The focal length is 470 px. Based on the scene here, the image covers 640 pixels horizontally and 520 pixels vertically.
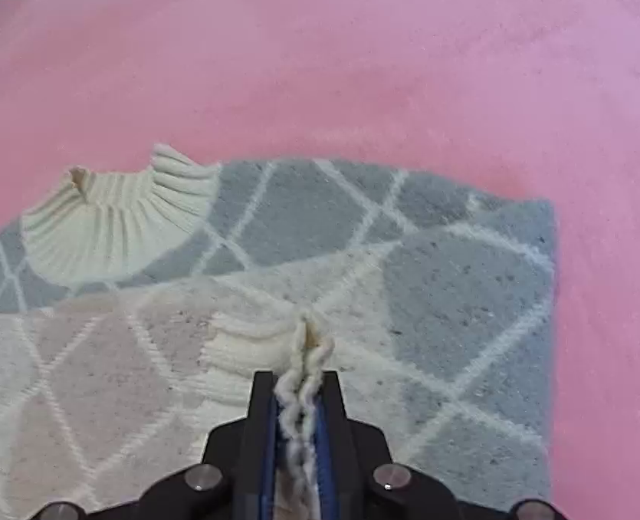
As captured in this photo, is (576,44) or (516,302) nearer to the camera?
(516,302)

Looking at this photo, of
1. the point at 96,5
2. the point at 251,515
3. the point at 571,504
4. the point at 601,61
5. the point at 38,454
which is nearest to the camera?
the point at 251,515

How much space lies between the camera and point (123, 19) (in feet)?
1.680

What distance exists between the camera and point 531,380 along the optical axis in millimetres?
173

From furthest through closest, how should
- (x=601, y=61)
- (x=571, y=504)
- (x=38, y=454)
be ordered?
(x=601, y=61) → (x=38, y=454) → (x=571, y=504)

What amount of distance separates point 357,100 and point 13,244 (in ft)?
0.898

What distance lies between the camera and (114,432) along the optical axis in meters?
0.204

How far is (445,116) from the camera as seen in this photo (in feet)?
0.869

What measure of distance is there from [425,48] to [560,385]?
0.239 m

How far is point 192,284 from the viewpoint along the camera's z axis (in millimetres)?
239

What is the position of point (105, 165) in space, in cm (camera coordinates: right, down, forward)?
(-16.9, -7.5, 34.1)

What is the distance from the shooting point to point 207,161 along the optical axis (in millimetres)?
303

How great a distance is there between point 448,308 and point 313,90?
0.187 metres

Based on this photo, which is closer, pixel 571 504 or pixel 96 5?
pixel 571 504

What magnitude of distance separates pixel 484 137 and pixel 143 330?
214 millimetres

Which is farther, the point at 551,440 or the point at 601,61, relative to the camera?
the point at 601,61

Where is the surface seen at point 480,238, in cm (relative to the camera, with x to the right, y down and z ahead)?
(7.2, -1.0, 20.2)

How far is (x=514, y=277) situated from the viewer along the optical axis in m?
0.191

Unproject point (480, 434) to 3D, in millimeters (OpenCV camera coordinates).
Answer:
(64, 69, 170)

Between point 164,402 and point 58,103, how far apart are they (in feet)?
1.297

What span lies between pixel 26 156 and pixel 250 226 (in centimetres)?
30.6

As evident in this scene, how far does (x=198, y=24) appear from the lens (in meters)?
0.424

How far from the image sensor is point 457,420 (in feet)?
0.575
